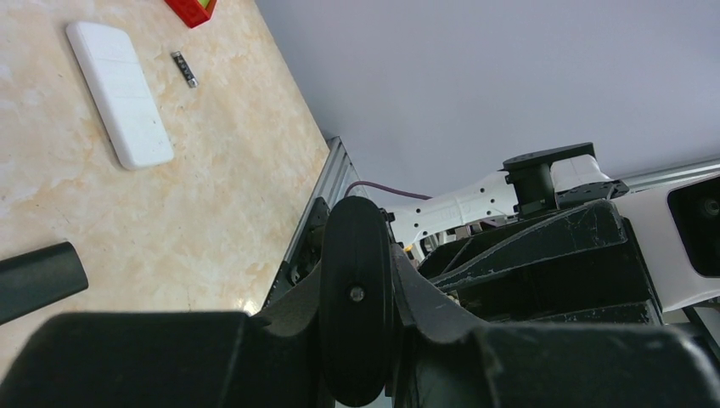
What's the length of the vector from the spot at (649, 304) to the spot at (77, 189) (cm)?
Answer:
I get 39.3 centimeters.
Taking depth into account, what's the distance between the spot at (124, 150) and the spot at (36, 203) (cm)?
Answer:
About 8.2 centimeters.
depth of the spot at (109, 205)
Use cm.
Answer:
It's roughly 32.0 centimeters from the lens.
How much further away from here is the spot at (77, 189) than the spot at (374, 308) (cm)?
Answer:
That's about 22.0 centimeters.
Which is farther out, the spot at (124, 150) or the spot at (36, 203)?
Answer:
The spot at (124, 150) is further away.
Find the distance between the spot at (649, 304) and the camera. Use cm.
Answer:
About 16.4 centimeters.
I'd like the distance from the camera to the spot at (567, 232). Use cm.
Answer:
About 17.7 centimeters.
